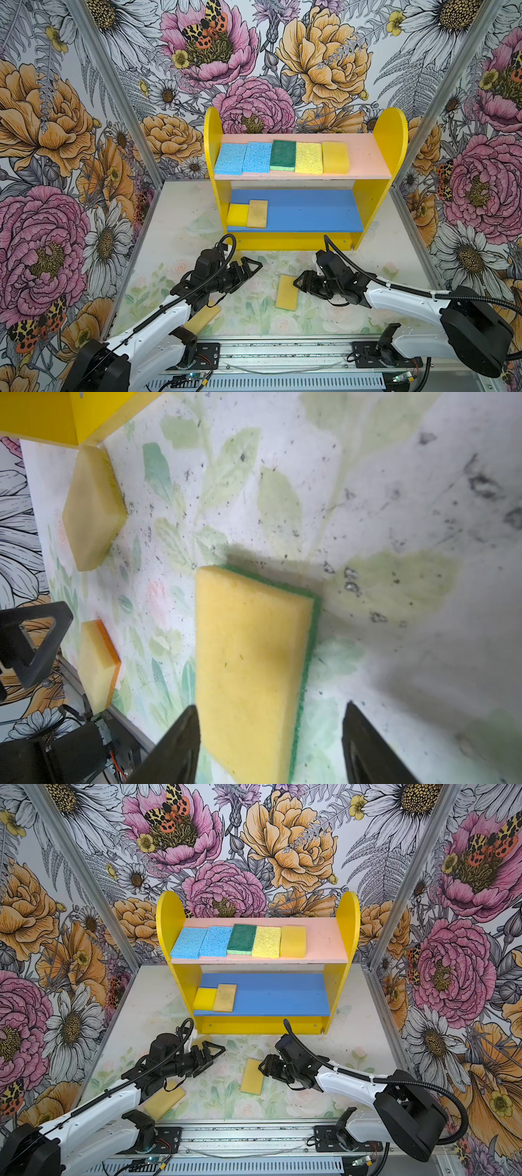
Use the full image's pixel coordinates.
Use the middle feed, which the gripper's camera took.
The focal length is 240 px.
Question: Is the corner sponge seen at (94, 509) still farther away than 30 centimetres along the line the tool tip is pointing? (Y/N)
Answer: N

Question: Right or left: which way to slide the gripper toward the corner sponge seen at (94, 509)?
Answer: left

